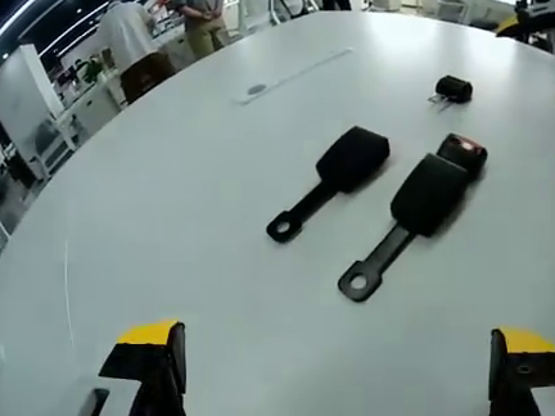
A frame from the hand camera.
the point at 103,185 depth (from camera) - 0.493 metres
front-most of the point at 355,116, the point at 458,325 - The point at 458,325
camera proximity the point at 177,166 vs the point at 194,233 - The point at 194,233
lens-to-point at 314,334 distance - 0.198 metres
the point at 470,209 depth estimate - 0.213 metres
